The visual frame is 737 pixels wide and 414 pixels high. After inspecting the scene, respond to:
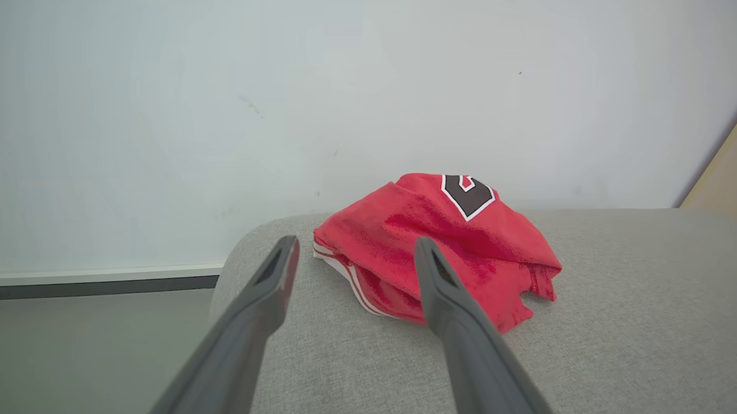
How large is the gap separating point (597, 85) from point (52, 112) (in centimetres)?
106.1

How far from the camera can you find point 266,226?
1.263 ft

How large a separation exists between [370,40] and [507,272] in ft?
1.511

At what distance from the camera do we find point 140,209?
0.559 metres

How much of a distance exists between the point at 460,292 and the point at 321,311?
194 mm

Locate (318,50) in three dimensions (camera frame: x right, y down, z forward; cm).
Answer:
(-8.6, -26.5, 51.1)

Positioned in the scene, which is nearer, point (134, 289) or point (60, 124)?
point (60, 124)

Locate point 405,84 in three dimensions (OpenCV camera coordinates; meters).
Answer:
(0.068, -0.232, 0.573)

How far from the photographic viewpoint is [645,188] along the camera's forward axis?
2.939 feet

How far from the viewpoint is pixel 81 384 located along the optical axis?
0.457 meters

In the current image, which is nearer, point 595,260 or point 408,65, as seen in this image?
point 595,260

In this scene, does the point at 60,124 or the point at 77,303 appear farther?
the point at 77,303

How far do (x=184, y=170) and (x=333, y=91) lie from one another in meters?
0.316

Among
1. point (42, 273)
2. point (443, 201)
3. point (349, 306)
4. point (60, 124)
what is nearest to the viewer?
point (443, 201)

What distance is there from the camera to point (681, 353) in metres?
0.216

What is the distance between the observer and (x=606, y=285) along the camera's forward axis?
28.7 centimetres

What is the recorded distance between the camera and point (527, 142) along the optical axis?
2.317ft

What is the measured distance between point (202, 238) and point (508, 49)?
2.411 ft

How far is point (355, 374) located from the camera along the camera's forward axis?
0.200m

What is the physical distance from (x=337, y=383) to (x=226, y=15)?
0.530 m

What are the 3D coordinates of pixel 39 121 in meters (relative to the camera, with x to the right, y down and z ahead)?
(-0.539, -0.143, 0.449)

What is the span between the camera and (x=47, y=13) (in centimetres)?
39.3

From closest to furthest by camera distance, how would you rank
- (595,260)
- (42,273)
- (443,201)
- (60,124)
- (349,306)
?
(443,201) < (349,306) < (595,260) < (60,124) < (42,273)
